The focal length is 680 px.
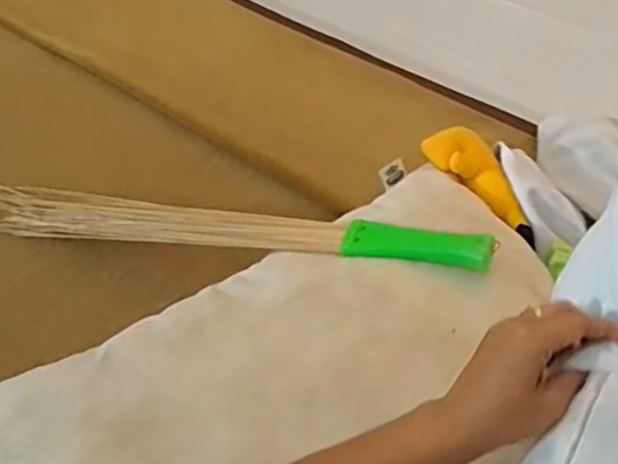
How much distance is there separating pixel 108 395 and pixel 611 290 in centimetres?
45.1

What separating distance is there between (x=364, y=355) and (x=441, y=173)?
296 mm

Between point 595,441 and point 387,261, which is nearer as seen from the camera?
point 595,441

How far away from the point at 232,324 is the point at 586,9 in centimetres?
83.6

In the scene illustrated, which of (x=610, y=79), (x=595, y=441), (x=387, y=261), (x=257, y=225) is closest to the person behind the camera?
(x=595, y=441)

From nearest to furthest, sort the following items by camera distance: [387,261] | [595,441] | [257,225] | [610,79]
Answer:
[595,441] < [387,261] < [257,225] < [610,79]

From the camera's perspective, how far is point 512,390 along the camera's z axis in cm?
44.7

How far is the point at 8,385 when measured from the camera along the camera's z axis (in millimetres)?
695

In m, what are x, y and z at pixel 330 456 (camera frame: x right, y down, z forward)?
(0.015, 0.152, 0.461)

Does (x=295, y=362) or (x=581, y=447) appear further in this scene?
(x=295, y=362)

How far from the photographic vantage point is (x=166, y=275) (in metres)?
0.883

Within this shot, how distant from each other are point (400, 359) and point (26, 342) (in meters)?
0.484

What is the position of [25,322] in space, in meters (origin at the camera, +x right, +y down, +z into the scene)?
(-0.352, 0.112, 0.858)

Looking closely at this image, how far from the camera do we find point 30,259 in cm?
91.8

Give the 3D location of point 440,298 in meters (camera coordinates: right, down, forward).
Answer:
(0.133, 0.067, 0.683)

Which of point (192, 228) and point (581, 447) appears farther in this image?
point (192, 228)

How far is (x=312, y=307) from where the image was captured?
0.667 metres

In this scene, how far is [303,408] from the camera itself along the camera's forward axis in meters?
0.604

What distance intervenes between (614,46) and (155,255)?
0.779 meters

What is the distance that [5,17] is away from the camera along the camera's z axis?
131.3 centimetres

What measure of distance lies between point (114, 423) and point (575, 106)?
2.839 feet

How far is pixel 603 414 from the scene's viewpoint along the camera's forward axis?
44.0cm

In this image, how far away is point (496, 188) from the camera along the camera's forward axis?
33.11 inches
